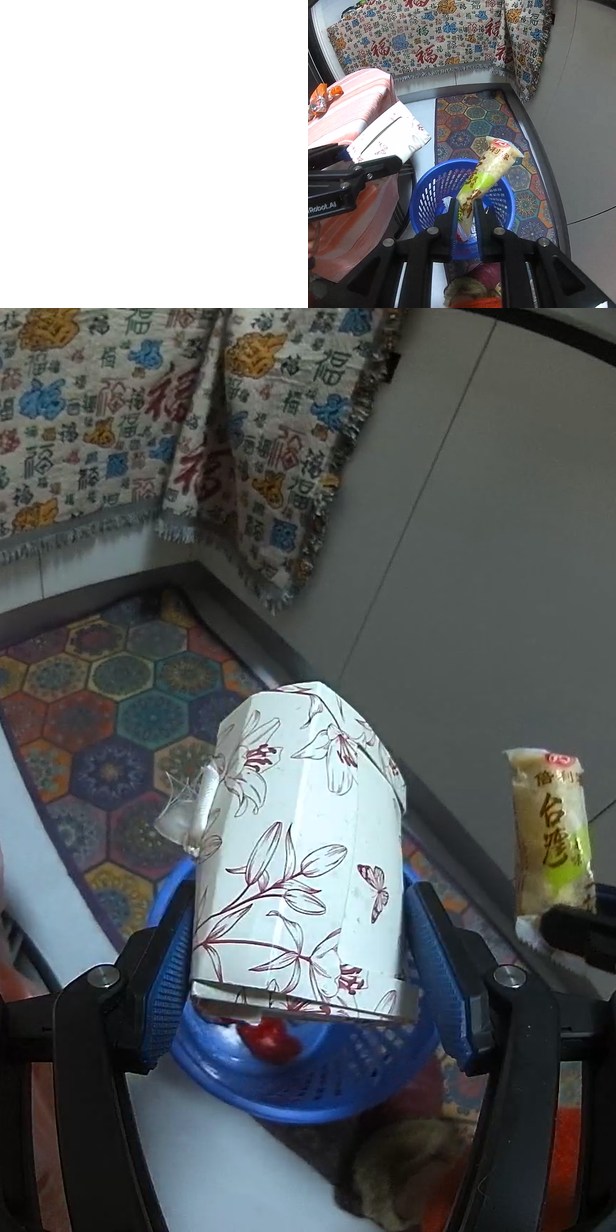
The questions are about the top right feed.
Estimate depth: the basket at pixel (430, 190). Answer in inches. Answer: 16.2 inches
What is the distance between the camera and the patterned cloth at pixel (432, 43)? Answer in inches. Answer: 23.5 inches
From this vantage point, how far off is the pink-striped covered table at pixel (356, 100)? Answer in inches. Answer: 9.7 inches
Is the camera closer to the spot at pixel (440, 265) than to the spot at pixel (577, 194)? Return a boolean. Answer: false
